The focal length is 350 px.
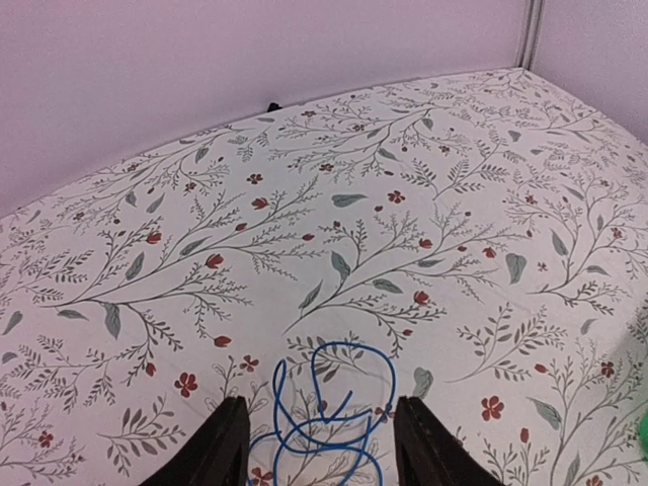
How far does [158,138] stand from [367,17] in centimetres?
34.7

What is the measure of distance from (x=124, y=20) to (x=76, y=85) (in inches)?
3.96

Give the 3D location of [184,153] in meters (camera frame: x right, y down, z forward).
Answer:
(-0.166, -0.104, 0.392)

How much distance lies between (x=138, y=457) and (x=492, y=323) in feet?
0.839

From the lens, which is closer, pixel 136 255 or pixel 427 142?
pixel 136 255

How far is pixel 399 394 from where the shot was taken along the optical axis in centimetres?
19.4

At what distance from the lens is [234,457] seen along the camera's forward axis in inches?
3.27

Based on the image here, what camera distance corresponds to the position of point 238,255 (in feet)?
0.911

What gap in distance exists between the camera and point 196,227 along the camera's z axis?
0.992 ft

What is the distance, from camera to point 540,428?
16.5 centimetres

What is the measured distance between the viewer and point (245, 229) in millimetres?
297

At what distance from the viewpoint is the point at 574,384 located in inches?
7.07

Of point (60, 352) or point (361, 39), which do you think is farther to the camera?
point (361, 39)

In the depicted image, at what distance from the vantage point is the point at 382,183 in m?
0.328

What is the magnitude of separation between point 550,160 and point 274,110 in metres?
0.364

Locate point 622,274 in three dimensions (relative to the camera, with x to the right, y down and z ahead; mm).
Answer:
(277, 34, 233)

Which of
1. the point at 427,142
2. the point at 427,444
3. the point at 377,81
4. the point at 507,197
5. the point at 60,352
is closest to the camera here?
the point at 427,444

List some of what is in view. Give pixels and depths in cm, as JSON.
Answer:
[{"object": "blue coil", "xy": [334, 400], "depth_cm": 19.5}, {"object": "table", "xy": [305, 172], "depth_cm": 34.7}]
